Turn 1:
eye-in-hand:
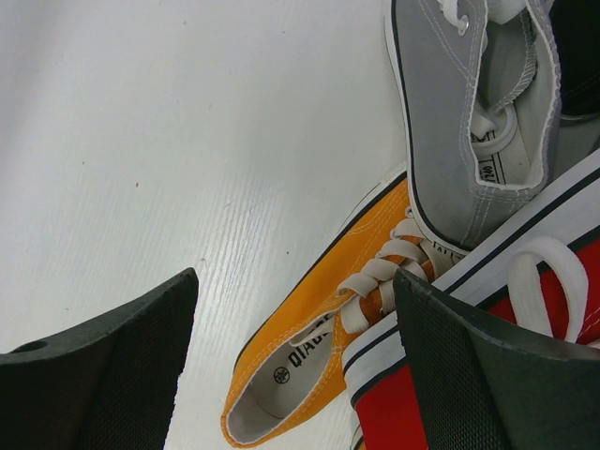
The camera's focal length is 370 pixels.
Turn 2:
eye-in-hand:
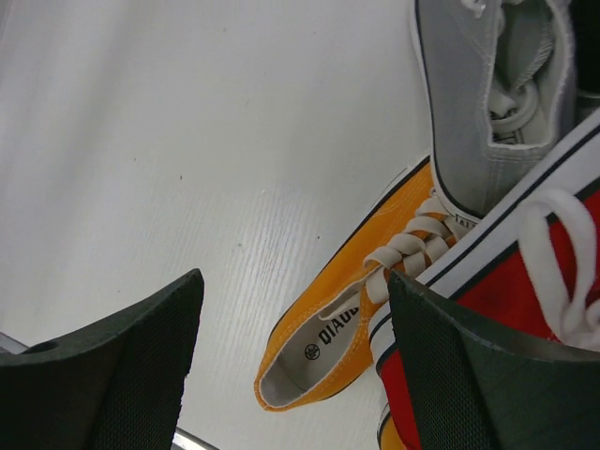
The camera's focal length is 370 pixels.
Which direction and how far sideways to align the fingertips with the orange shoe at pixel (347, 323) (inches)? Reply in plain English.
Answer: The sideways correction needed to align the end effector with the orange shoe at pixel (347, 323) is 1.5 in to the right.
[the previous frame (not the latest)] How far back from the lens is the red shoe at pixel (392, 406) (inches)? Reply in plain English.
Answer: The distance between the lens and the red shoe at pixel (392, 406) is 6.6 in.
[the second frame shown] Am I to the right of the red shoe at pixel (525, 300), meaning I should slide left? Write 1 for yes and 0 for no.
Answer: 0
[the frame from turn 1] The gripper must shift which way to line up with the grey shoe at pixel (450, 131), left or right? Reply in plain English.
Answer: Aligning the TCP with the grey shoe at pixel (450, 131) requires a shift to the right.
